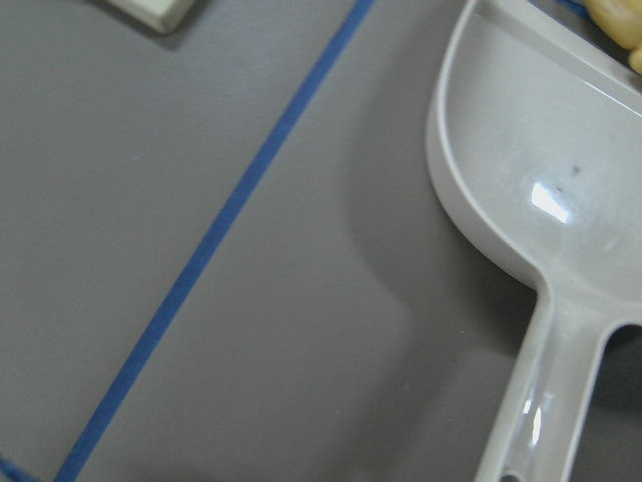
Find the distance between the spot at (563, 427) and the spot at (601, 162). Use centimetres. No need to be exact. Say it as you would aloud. seventeen centimetres
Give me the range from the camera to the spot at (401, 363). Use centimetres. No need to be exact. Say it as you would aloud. twenty-six centimetres
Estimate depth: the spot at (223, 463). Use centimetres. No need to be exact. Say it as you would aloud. twenty-five centimetres
